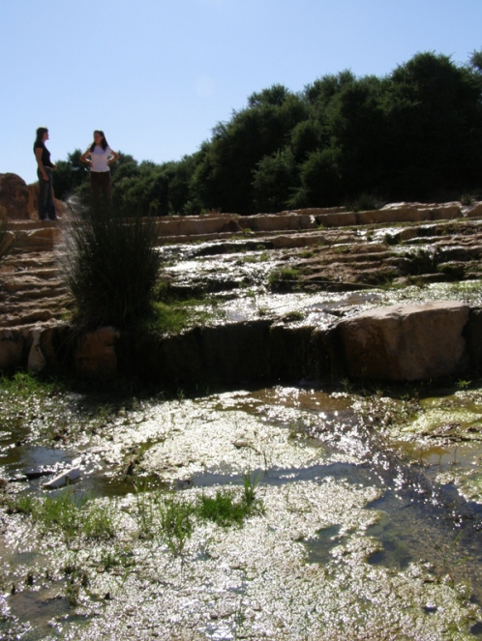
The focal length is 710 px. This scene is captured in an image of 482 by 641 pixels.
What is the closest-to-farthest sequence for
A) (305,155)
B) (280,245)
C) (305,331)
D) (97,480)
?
(97,480) → (305,331) → (280,245) → (305,155)

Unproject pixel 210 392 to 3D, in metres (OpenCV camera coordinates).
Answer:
(-0.26, 0.60, 6.00)

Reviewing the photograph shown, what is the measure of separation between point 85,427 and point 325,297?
2921 mm

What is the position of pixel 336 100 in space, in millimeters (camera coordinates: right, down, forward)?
(3437, -7957, 25724)

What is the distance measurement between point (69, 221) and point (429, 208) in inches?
319

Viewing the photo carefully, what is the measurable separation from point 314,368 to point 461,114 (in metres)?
21.3

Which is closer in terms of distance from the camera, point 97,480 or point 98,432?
point 97,480

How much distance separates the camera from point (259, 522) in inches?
133

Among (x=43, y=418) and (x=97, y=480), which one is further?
(x=43, y=418)

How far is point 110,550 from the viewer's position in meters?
3.13

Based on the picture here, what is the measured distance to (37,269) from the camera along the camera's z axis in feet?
27.8

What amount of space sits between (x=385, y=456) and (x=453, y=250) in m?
4.36

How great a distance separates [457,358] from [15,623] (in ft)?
13.3

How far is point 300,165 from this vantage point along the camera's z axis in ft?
84.3

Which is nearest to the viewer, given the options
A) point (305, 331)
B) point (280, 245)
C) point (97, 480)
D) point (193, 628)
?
point (193, 628)

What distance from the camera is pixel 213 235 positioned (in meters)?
11.1

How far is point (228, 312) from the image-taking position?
22.5 feet

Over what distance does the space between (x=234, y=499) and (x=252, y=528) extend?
0.33 meters

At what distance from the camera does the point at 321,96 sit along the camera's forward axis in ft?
104

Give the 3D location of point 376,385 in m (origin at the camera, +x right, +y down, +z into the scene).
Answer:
(1.07, 0.51, 5.64)

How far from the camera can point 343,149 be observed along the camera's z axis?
24785mm

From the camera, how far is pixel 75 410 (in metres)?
5.67

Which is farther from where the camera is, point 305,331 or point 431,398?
point 305,331
